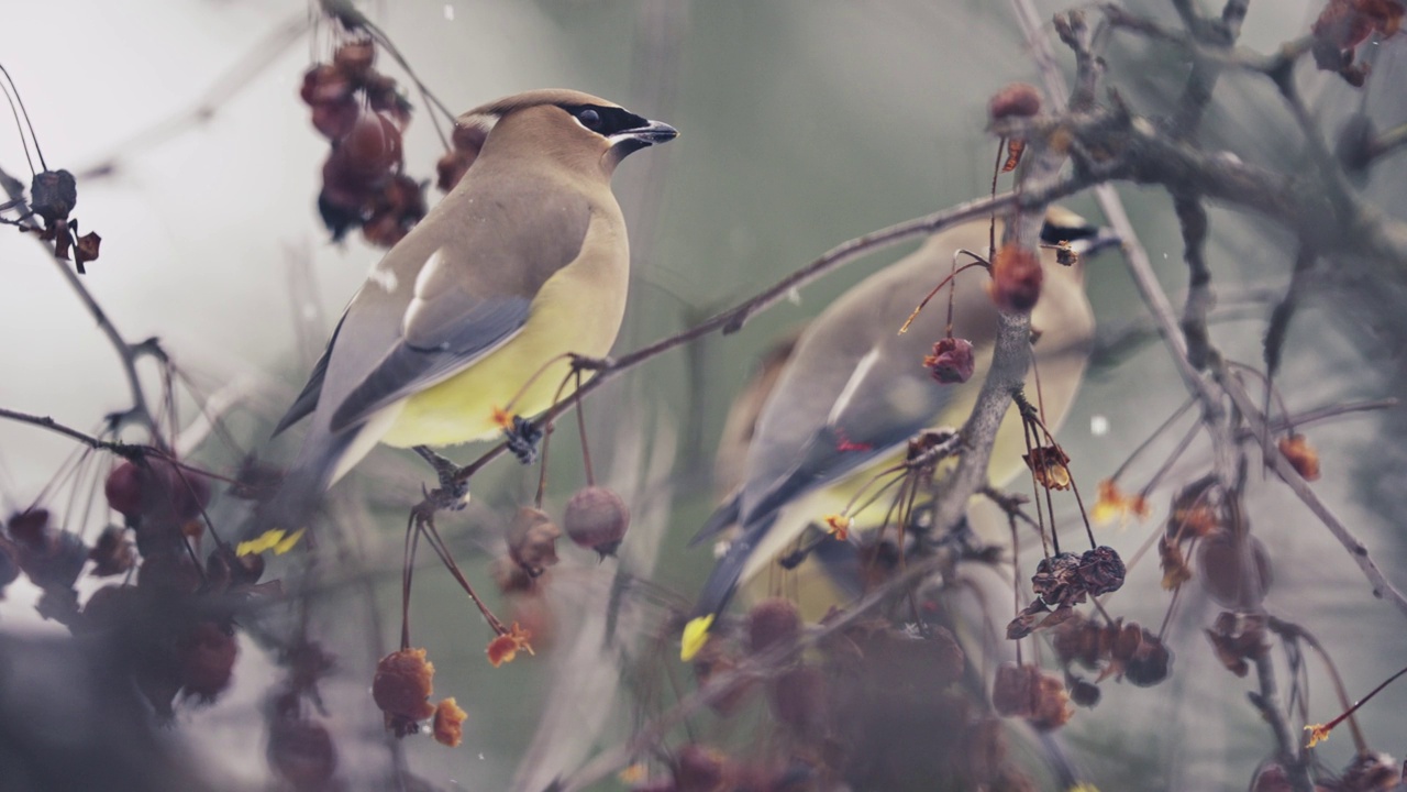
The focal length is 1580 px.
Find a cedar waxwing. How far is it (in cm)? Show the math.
Location: (884, 397)
Edges: (686, 630), (1095, 229)
Span in the image = √((1095 − 686)² + (630 − 229)²) = 573 px
True span ≈ 14.5 cm
Distance from the camera = focal length × true span ÷ span in the image = 1580 × 14.5 ÷ 573 = 40.0 cm
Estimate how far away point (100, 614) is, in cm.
39.3
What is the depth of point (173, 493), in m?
0.392
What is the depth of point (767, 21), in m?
0.425
